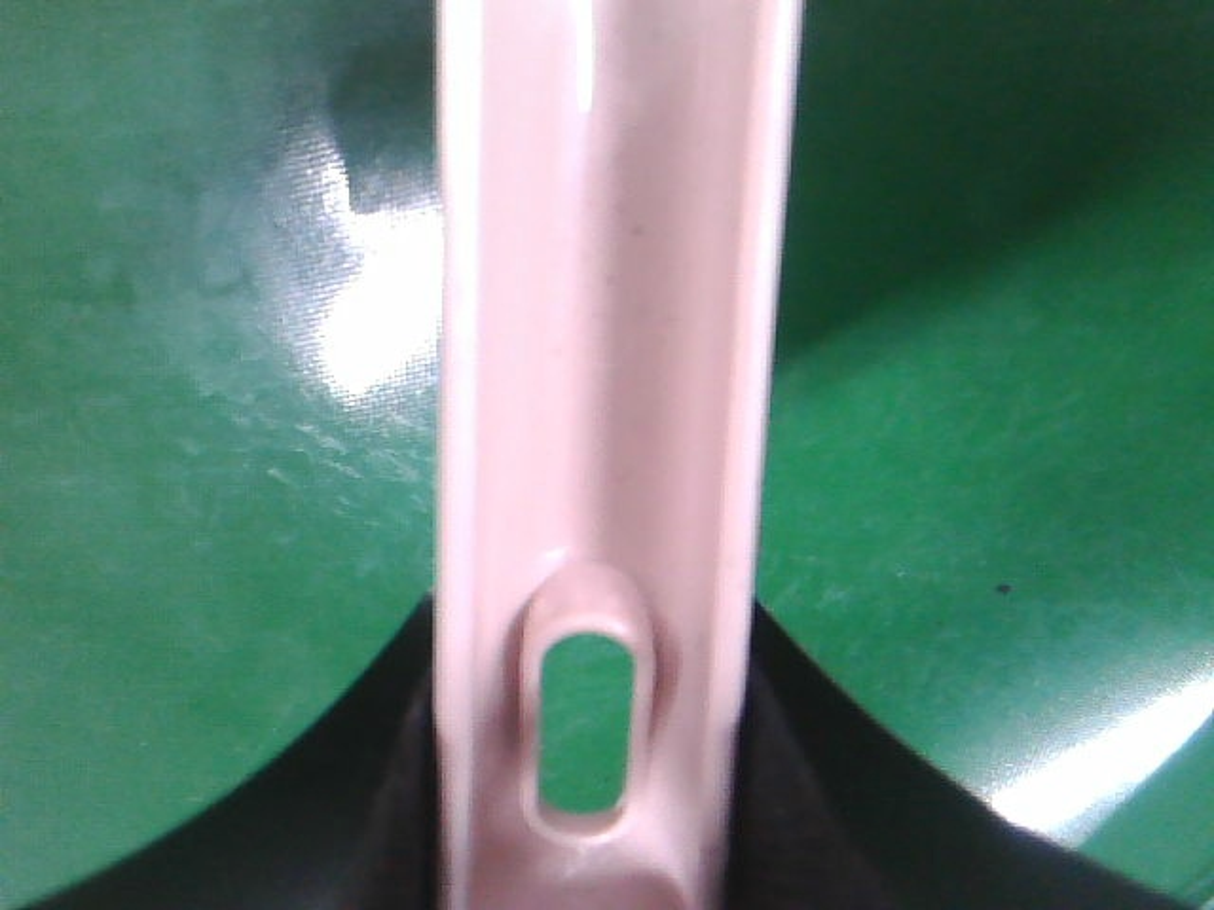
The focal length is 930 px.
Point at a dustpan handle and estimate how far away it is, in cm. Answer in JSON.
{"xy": [613, 131], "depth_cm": 10.9}
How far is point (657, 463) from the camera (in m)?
0.109
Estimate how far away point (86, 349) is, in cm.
18.0
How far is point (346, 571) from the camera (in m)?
0.200
